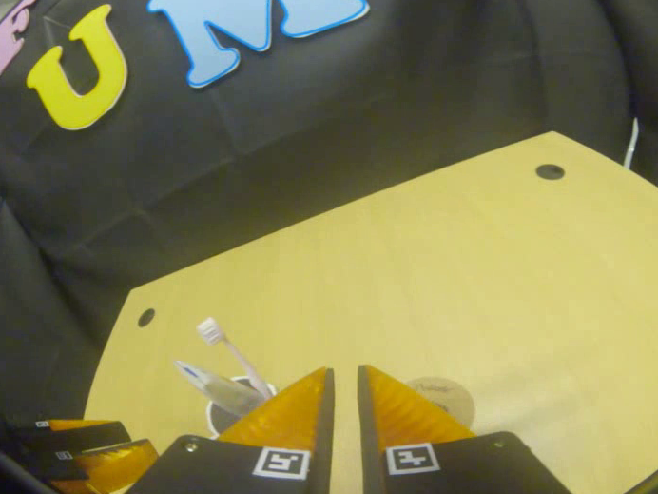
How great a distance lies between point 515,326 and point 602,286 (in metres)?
0.12

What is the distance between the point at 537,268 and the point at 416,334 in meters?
0.17

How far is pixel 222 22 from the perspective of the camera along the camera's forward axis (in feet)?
1.19

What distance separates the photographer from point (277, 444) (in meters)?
0.08

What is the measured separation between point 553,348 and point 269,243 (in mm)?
536

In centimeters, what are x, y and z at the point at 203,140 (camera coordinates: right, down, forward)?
(-23.8, -22.4, 50.9)

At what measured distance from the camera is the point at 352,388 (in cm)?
29.7

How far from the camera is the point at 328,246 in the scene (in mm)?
525

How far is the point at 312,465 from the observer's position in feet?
0.22

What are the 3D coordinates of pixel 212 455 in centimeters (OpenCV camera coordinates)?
(-3.5, 6.9, 6.5)

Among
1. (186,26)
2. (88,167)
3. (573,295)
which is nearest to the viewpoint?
(573,295)

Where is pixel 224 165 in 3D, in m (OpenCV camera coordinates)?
(-0.201, -0.176, 0.546)

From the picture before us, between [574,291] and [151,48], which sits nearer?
[574,291]

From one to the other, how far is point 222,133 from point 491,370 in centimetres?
57.5

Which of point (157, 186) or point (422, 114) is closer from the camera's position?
point (422, 114)

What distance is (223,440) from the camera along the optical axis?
0.08 metres

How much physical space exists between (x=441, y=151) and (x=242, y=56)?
1.397 ft

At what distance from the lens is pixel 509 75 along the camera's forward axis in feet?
1.44

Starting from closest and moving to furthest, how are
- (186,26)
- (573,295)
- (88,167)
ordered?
(573,295) → (186,26) → (88,167)

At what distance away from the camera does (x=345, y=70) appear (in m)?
0.44

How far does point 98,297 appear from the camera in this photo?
72.7 cm

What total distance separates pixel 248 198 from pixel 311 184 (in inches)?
5.18

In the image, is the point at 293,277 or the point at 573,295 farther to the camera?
the point at 293,277
